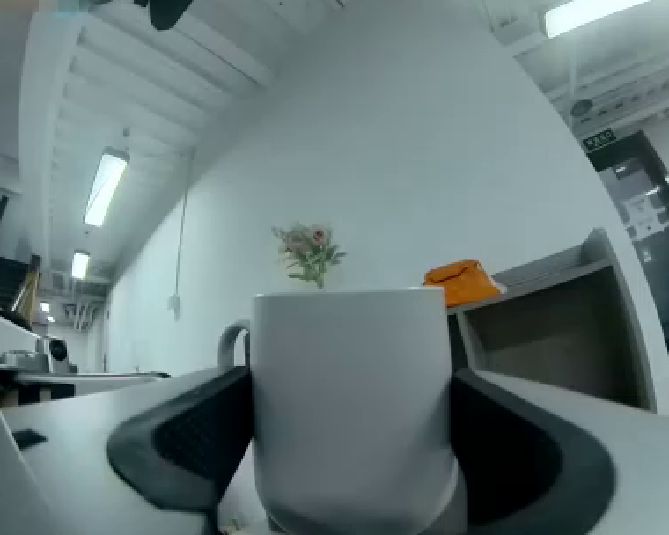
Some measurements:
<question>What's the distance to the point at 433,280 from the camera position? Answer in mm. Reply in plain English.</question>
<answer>The point at 433,280 sits 481 millimetres from the camera.</answer>
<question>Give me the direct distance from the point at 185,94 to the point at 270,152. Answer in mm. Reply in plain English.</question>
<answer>The vector from the point at 185,94 to the point at 270,152 has a length of 1009 millimetres.</answer>
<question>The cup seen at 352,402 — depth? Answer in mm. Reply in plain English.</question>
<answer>Measured from the camera, the cup seen at 352,402 is 68 millimetres away.</answer>
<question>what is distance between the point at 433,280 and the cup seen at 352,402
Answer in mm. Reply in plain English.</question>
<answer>The cup seen at 352,402 lies at a distance from the point at 433,280 of about 452 millimetres.</answer>
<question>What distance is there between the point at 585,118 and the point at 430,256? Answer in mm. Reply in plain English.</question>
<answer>A straight line from the point at 585,118 to the point at 430,256 would be 2466 millimetres long.</answer>
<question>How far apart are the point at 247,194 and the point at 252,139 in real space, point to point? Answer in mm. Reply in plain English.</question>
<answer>The straight-line distance between the point at 247,194 and the point at 252,139 is 336 millimetres.</answer>
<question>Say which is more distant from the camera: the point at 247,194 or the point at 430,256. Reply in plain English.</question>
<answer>Ranking the point at 247,194 and the point at 430,256 by depth, the farther comes out as the point at 247,194.</answer>
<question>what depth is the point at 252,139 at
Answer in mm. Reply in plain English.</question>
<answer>From where the picture was taken, the point at 252,139 is about 1259 millimetres away.</answer>
